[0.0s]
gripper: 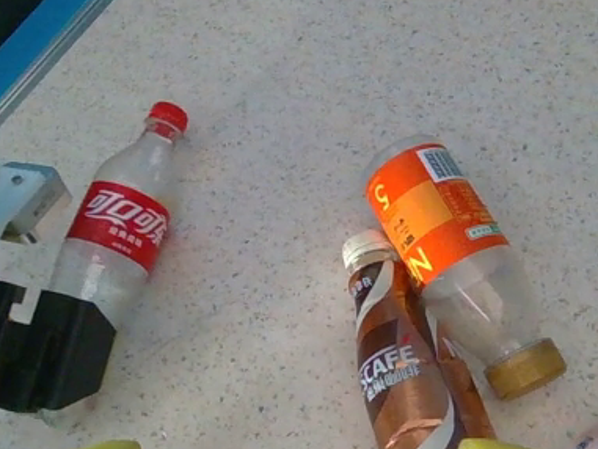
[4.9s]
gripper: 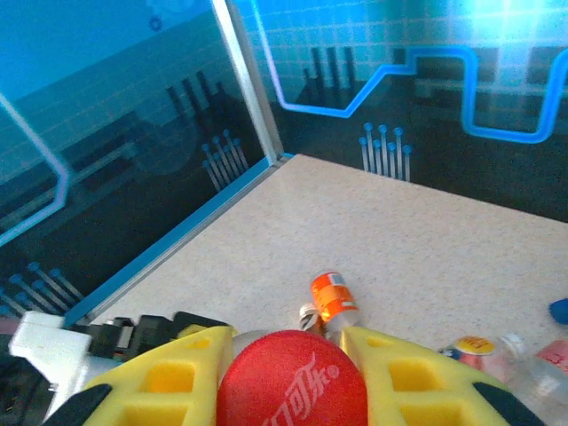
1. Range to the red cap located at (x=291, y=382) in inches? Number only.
2.9
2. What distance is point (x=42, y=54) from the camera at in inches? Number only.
24.2
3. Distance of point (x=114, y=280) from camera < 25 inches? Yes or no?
No.
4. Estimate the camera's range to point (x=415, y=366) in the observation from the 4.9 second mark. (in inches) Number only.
2.8
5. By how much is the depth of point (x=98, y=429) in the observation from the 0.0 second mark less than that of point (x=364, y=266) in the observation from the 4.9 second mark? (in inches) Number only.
9.2
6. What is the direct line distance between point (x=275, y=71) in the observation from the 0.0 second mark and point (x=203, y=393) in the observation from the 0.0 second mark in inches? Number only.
10.5
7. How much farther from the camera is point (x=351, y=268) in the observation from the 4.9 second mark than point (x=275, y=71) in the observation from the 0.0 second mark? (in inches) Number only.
5.2
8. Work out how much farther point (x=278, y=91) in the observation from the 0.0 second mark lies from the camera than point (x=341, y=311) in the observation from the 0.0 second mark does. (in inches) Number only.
4.1
